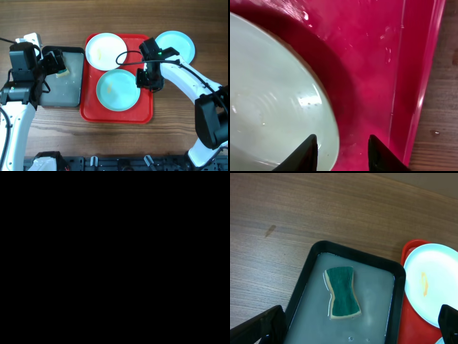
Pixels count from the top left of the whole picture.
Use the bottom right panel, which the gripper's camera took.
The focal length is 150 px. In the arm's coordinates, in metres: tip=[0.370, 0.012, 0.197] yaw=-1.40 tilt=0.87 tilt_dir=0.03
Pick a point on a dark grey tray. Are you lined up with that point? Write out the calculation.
Dark grey tray: at (399, 296)
Spot straight below the gripper: (342, 320)
Error right in the image ≈ 0.104 m
Error up in the image ≈ 0.044 m
Image right, in the arm's axes = (cos(yaw), sin(yaw)) = (cos(-1.40), sin(-1.40)) = (0.170, -0.985)
Image up, in the arm's axes = (-sin(yaw), cos(yaw)) = (0.985, 0.170)
Move = error right · image right + error up · image up = 0.104 · (0.170, -0.985) + 0.044 · (0.985, 0.170) = (0.061, -0.095) m
Goal = tip + move = (0.370, 0.012) + (0.061, -0.095) = (0.431, -0.083) m
Length of the move = √(0.061² + (-0.095)²) = 0.113 m
Lined up (within 0.02 m)? 0.113 ≥ 0.02, so no
